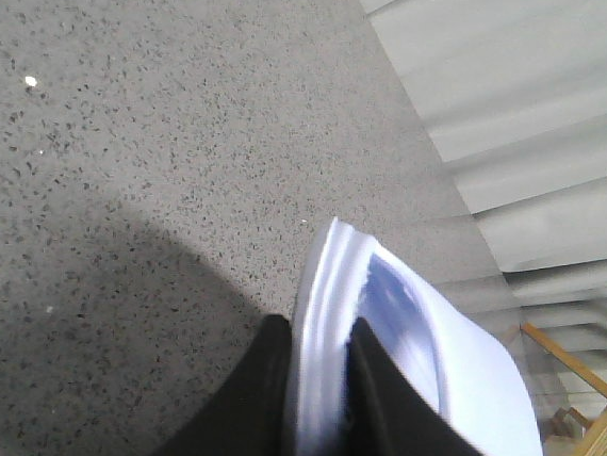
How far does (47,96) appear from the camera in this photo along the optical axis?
8.22 inches

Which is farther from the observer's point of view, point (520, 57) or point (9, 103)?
point (520, 57)

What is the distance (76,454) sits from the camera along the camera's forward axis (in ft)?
0.64

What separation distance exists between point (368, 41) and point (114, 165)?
15.75 inches

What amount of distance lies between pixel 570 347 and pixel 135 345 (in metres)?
1.17

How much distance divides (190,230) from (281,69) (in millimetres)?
166

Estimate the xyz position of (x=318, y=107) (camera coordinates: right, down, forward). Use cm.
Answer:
(1.2, -9.7, 41.9)

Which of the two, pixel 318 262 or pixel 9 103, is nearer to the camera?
pixel 318 262

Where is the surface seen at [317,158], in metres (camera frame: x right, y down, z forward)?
(0.011, -0.054, 0.400)

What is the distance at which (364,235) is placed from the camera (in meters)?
0.13

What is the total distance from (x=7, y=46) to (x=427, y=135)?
0.57m

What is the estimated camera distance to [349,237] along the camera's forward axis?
4.93 inches

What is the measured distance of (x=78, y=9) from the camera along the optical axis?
22.9 centimetres

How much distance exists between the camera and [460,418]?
13.4cm

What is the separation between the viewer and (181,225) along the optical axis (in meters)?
0.26

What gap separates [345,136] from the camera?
45.4 cm

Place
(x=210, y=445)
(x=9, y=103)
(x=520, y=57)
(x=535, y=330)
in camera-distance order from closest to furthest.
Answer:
(x=210, y=445), (x=9, y=103), (x=520, y=57), (x=535, y=330)

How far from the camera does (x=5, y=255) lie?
18.5cm

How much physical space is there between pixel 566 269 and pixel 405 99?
53.8 cm

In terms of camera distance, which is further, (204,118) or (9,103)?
(204,118)

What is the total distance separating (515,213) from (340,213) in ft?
1.76

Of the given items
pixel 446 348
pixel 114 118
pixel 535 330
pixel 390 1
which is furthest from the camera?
pixel 535 330

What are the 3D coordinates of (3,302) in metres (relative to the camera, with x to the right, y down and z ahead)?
(-0.100, 0.025, 0.181)
